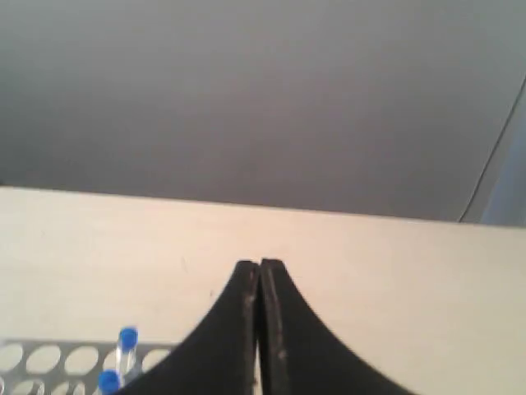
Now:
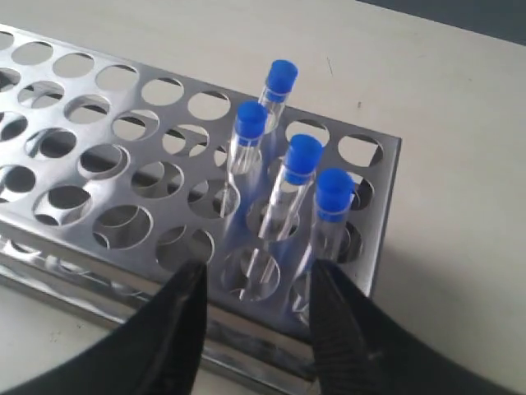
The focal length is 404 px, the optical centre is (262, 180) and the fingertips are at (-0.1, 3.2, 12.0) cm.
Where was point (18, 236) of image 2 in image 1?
out of view
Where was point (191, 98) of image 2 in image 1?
[68, 356]
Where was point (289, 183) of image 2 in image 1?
out of view
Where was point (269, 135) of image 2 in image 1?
[129, 372]
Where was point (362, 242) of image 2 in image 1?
out of view
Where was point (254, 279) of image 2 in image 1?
out of view
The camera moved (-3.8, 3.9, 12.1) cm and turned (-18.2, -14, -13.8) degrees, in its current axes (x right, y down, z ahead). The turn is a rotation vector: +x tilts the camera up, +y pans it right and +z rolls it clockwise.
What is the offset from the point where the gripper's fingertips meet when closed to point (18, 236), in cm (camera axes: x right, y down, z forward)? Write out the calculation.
Match in image 1: out of view, so can't triangulate
Depth ≈ 15.5 cm
Right of the camera ≈ -9.2 cm
Down from the camera ≈ 2.1 cm
Offset = (right, down, depth) - fingertips = (-9.2, 2.1, 15.5) - (-0.1, 3.2, 12.0) = (-9.1, -1.1, 3.5) cm
Would the fingertips close on that exact spot? no
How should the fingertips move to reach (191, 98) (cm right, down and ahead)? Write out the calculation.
Match in image 1: (68, 356)
Lens distortion: small
Without the rotation = (68, 356) rotated by (18.2, 14, 13.8) degrees = (170, 178)
Parallax in y = 178 - 98 = 80 px
Pixels from centre = 178 - 180 = -2 px
Depth = (focal length * move down - pixels from centre * move ahead) / parallax = (404 * 3.9 - (-2) * 12.1) / 80 = (1575.6 - (-24.2)) / 80 = 1599.8 / 80 = 20.0 cm
Right of the camera = (x - centre x) * depth / focal length = (191 - 262) * 20.0 / 404 = -3.5 cm
Down from the camera = (y - centre y) * depth / focal length = (98 - 180) * 20.0 / 404 = -4.1 cm
Offset = (right, down, depth) - fingertips = (-3.5, -4.1, 20.0) - (-0.1, 3.2, 12.0) = (-3.4, -7.3, 8.0) cm
Would the fingertips close on that exact spot? no
